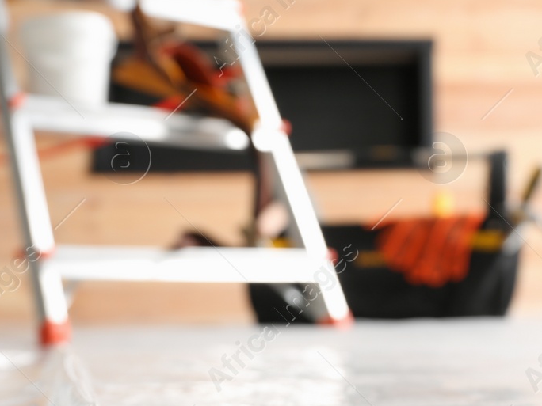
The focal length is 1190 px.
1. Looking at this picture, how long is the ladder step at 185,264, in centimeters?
Approximately 40.0 cm.
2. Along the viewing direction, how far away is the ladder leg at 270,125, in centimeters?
Estimated at 199.6 cm.
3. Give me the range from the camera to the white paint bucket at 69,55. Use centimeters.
192.3 cm.
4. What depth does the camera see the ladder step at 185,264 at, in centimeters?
I'd estimate 172.9 cm.
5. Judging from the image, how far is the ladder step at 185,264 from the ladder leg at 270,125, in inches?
Just about 15.1 in.
